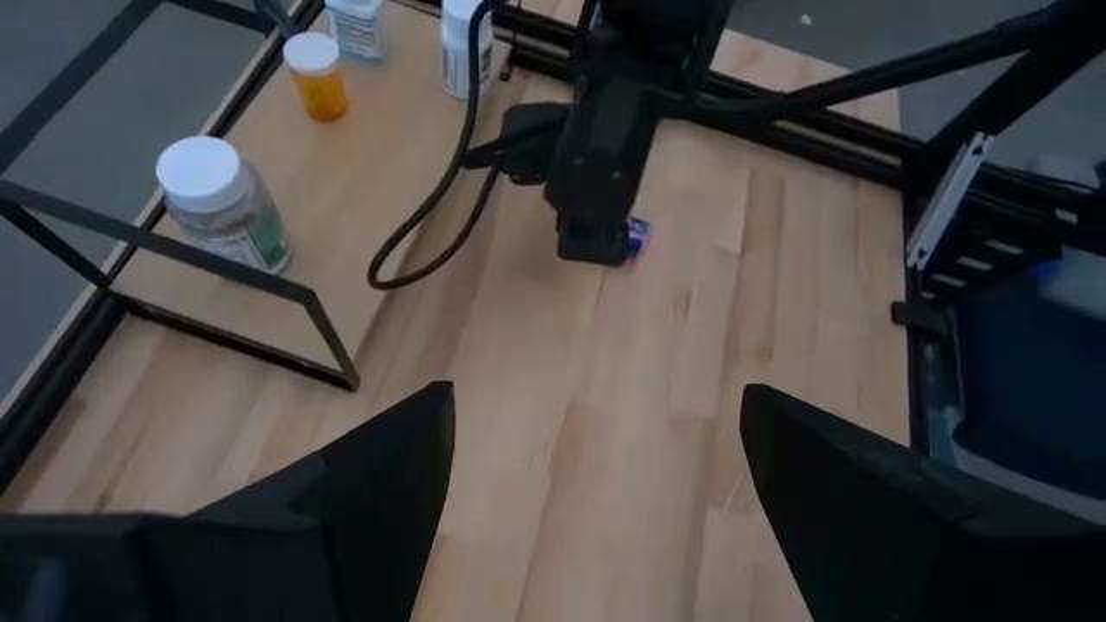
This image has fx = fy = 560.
- Grasp planning: width of the white cap seen at <201, 171>? Tell me briefly.
- That'd be about 5.0cm.
- The white-capped medicine bottle seen at <358, 28> or the white cap seen at <201, 171>, which one's closer? Tell me briefly.
- I'd say the white cap.
